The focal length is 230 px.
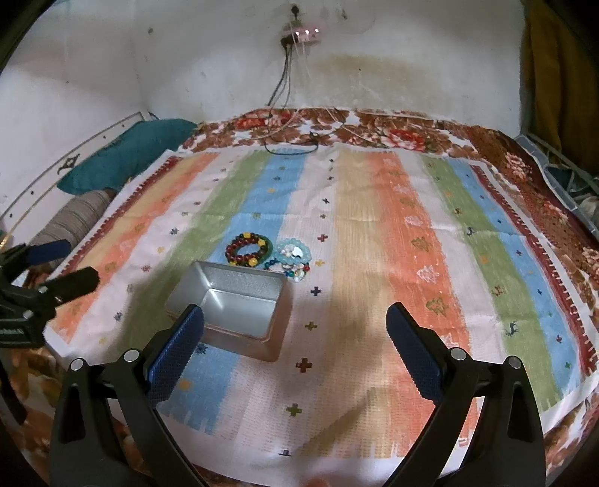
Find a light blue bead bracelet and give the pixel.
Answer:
(294, 250)

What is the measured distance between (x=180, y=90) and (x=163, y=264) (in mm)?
1071

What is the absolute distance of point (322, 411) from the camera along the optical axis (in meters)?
0.20

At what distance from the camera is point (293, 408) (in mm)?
205

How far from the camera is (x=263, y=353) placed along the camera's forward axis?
0.24 meters

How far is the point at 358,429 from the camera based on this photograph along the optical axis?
18.0 cm

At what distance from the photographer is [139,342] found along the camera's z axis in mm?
264

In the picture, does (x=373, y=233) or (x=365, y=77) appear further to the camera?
(x=365, y=77)

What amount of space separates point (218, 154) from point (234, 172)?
0.667 ft

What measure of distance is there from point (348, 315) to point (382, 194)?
327 millimetres

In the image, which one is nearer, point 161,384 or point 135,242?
point 161,384

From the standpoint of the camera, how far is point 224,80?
0.87 m

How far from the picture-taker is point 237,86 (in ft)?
2.91

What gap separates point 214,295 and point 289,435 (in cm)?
22.9

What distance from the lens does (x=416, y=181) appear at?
21.95 inches

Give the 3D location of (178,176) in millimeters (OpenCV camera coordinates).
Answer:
(-413, -236, 689)

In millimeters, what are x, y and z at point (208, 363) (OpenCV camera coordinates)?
(-115, 152, 251)

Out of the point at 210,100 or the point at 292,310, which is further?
the point at 210,100
